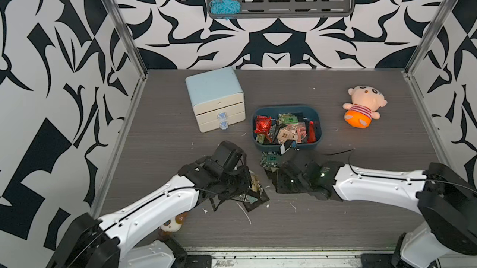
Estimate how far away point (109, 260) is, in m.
0.401
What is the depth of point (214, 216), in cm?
85.3
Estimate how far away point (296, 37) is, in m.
1.134
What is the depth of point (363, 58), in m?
1.225
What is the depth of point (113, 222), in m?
0.448
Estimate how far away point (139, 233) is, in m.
0.462
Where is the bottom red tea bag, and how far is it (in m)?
(311, 139), 0.997 m
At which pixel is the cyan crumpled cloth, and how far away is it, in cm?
(224, 7), 92.1 cm
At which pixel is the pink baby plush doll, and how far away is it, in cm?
(366, 101), 102.5 cm
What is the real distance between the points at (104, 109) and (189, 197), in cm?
61.9
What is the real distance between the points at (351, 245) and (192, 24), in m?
0.920
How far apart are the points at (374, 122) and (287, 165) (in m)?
0.482
